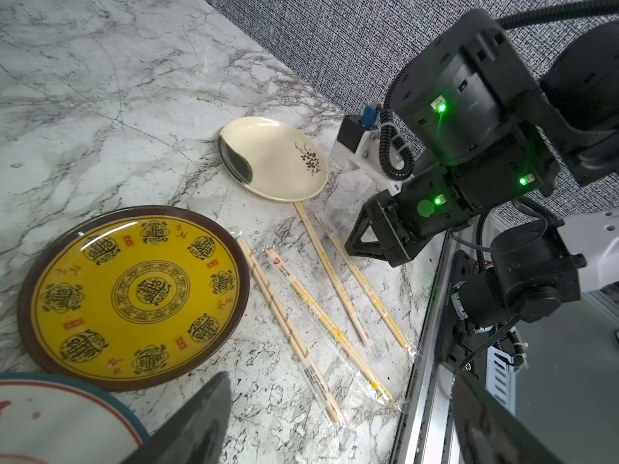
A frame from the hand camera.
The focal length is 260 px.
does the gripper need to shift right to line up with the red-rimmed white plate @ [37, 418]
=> No
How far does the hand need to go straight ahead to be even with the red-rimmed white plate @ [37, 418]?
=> 26 millimetres
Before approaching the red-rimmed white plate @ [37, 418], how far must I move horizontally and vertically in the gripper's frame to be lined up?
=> Left: 172 millimetres, then down: 65 millimetres
